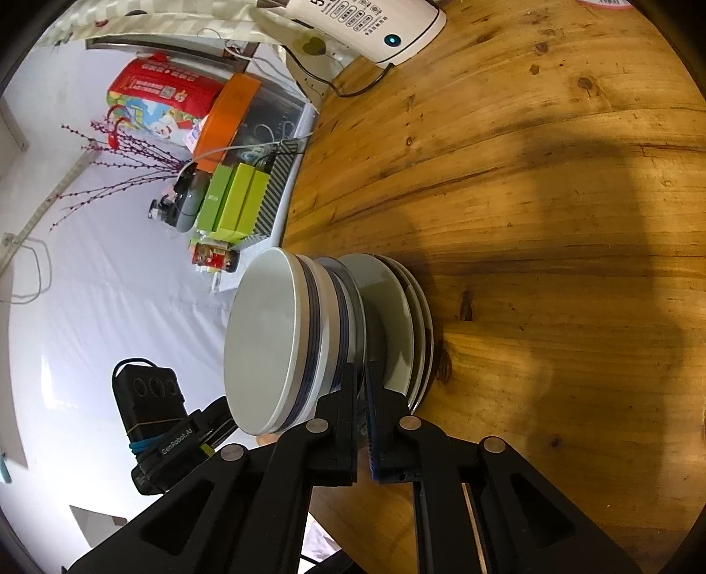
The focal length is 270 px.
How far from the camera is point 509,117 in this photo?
138 mm

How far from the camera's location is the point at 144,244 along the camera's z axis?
0.881 m

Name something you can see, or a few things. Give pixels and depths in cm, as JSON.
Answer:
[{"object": "plates", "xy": [406, 318], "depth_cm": 15.1}, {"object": "desk", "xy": [529, 198], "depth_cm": 12.8}]

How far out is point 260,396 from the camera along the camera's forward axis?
160 millimetres

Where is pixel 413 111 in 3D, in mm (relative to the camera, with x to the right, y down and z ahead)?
(62, -193, 225)

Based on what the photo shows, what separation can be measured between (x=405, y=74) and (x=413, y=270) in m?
0.267

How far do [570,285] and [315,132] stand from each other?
0.495m

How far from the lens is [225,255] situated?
0.712 m

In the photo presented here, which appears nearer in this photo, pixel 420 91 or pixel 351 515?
pixel 351 515

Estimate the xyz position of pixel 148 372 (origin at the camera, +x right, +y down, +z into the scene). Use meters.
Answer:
(-0.207, 0.073, 0.209)

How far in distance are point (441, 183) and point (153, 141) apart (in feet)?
3.172

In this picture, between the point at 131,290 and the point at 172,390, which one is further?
the point at 131,290

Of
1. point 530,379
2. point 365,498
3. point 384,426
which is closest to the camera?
point 384,426

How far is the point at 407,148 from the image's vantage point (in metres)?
0.224

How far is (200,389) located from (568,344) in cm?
128.7

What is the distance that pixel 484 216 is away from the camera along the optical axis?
15.3cm

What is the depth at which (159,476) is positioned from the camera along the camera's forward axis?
0.139 m

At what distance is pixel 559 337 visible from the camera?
10.6 centimetres
